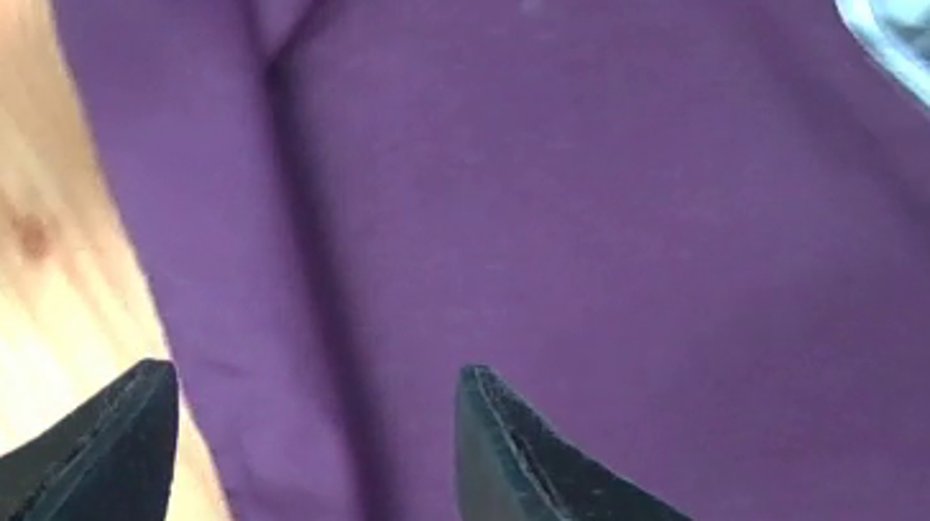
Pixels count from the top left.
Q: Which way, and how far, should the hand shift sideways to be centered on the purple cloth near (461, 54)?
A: Right by 0.037 m
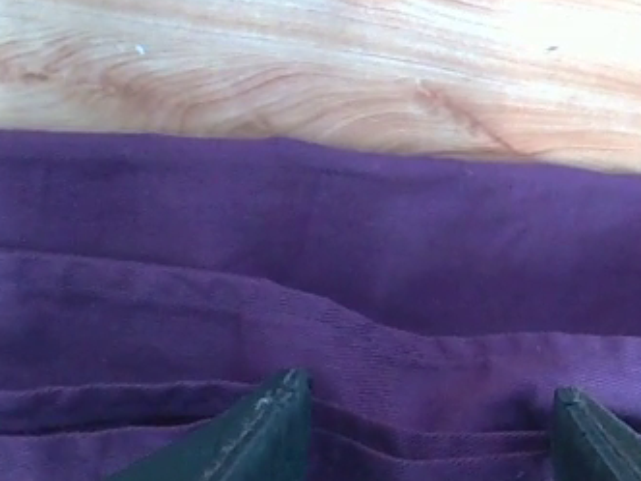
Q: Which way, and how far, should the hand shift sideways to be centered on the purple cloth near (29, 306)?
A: Left by 0.082 m
